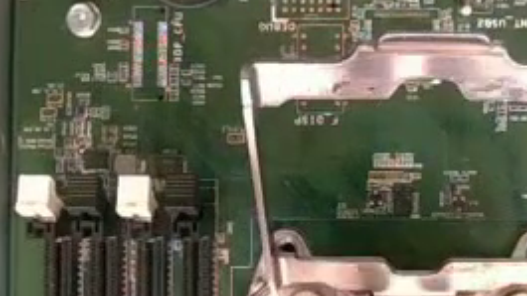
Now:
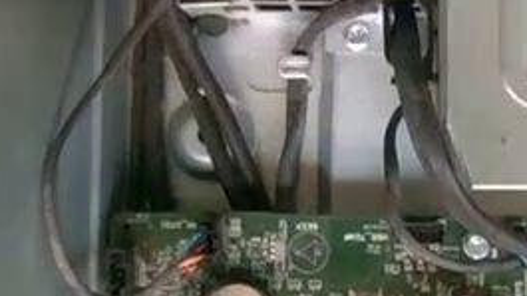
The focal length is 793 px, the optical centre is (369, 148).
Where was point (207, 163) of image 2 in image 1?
out of view
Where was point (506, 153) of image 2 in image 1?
out of view
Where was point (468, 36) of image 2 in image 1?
out of view
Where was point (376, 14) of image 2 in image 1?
out of view
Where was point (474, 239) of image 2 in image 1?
out of view
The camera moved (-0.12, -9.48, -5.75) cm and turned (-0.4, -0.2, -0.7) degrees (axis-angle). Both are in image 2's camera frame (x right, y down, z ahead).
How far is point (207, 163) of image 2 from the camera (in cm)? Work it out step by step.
Match in image 1: out of view, so can't triangulate
Depth by eye: about 25.3 cm
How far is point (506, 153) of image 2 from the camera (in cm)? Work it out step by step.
Match in image 1: out of view, so can't triangulate
Depth by eye: about 15.6 cm
